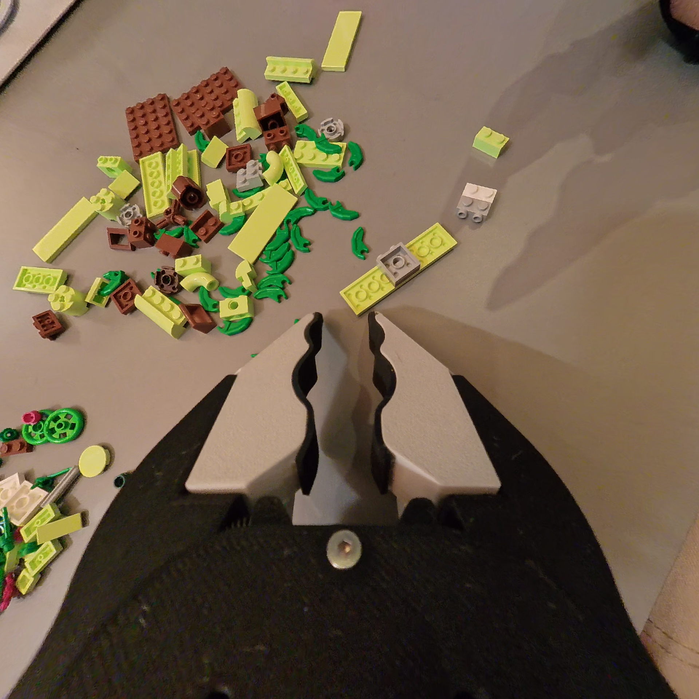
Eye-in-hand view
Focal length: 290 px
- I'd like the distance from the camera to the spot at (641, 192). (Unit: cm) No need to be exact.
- 15 centimeters, roughly.
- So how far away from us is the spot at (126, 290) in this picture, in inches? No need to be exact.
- Depth: 7 inches.
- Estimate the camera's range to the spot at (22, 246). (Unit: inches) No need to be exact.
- 8 inches.
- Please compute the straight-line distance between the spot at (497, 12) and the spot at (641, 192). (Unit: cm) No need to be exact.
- Best guess: 15 centimeters.
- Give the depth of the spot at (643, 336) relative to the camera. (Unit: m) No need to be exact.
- Maybe 0.13 meters.
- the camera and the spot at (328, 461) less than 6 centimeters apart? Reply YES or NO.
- NO
